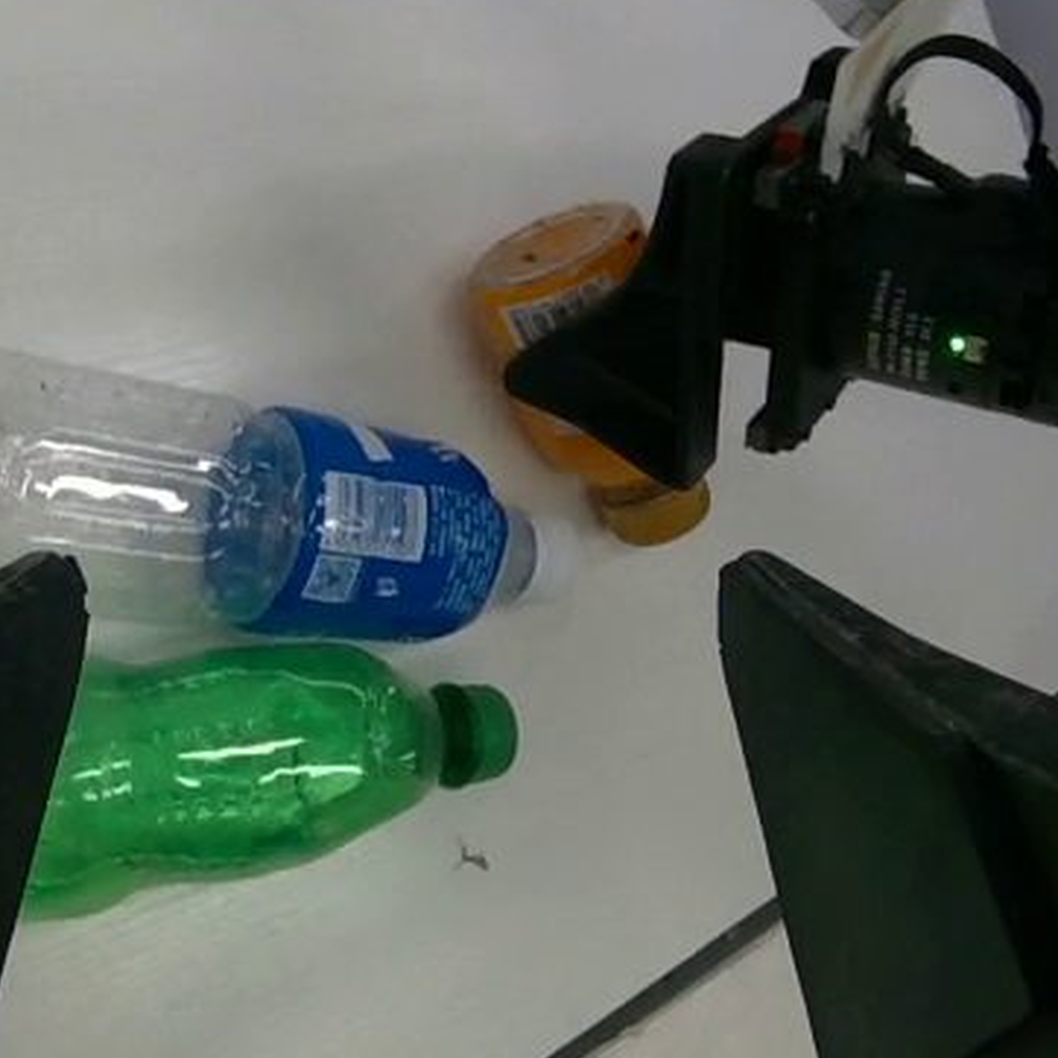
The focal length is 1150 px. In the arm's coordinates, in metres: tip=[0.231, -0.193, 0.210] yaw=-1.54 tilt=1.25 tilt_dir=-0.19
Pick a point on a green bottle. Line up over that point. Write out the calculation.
Green bottle: at (249, 764)
Spot straight below the gripper: (28, 686)
Gap right in the picture ≈ 0.046 m
Gap up in the picture ≈ -0.020 m
Picture right, in the arm's axes = (cos(yaw), sin(yaw)) = (cos(-1.54), sin(-1.54)) = (0.031, -1.000)
Picture up, in the arm's axes = (-sin(yaw), cos(yaw)) = (1.000, 0.031)
Move = gap right * picture right + gap up * picture up = 0.046 * (0.031, -1.000) + (-0.020) * (1.000, 0.031) = (-0.019, -0.047) m
Goal = tip + move = (0.231, -0.193) + (-0.019, -0.047) = (0.212, -0.240) m
Length of the move = sqrt((-0.019)^2 + (-0.047)^2) = 0.051 m
Lined up to begin with (within 0.02 m)? 0.051 >= 0.02, so no
